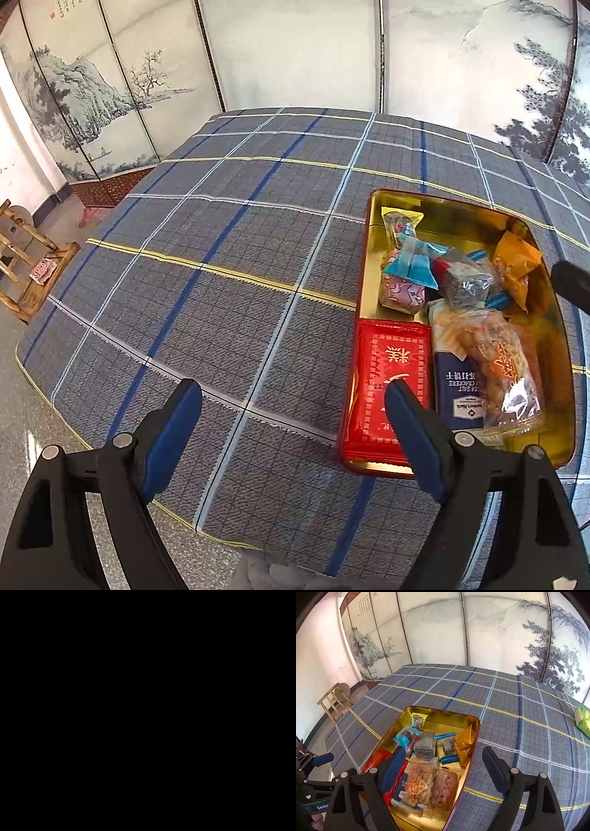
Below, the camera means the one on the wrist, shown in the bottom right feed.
(1) Distance of the tin at column 442, row 712 from the lens?
A: 0.458 m
B: 0.249 m
Solution: B
(2) Work out how far the orange packet at column 466, row 745 is from the camera's viewpoint.
A: 0.102 m
B: 0.187 m
Solution: B
(3) What depth would a depth sensor at the camera report for the spot at pixel column 375, row 632?
A: 0.843 m
B: 1.341 m
Solution: A
(4) The spot at pixel column 497, row 797 nearer to the lens than the spot at pixel column 417, row 668?
A: No
B: Yes
Solution: B
(5) Depth ordering question: the spot at pixel column 425, row 648 in front of the spot at pixel column 352, row 740 relative to the camera?
A: No
B: Yes
Solution: A
(6) In terms of distance to the camera, which is greater: the spot at pixel column 472, row 666 or the spot at pixel column 351, row 732?
A: the spot at pixel column 472, row 666
B: the spot at pixel column 351, row 732
Solution: A
(7) How far would I have to move to get from the orange packet at column 466, row 745 to the spot at pixel column 351, row 732 in a straight line?
A: 1.532 m
B: 3.042 m
C: 0.772 m
D: 0.389 m
Solution: D
(8) What is the distance between the spot at pixel column 375, row 632 and the tin at column 442, row 712, measured point to point?
A: 0.675 m
B: 2.760 m
C: 5.580 m
D: 1.365 m
Solution: D
